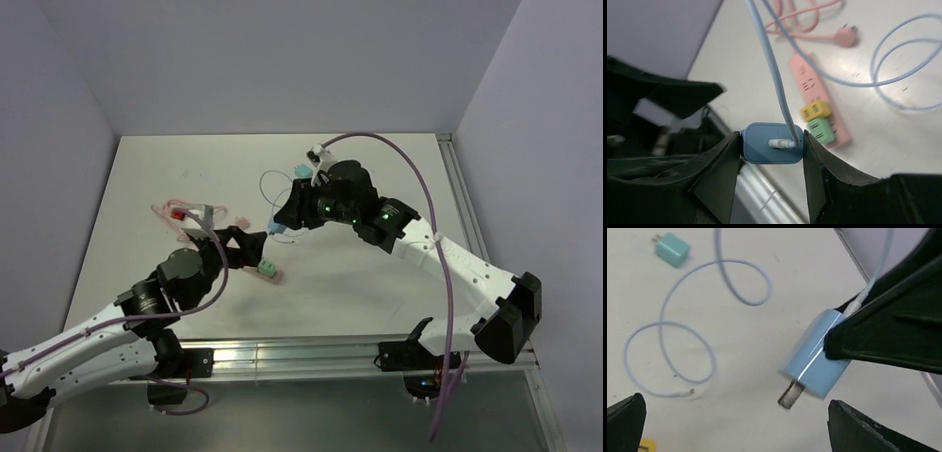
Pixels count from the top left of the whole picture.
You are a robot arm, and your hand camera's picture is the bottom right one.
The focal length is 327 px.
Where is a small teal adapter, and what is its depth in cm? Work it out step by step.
Location: (673, 249)
Edges: (663, 259), (678, 236)
Span in the image = √((678 − 663)² + (259 − 236)²) = 27 px
True span ≈ 4.5 cm
Depth = focal length × true span ÷ span in the image = 327 × 4.5 ÷ 27 = 54.5 cm
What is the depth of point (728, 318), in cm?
52.4
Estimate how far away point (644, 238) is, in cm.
52.8
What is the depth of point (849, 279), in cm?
74.4
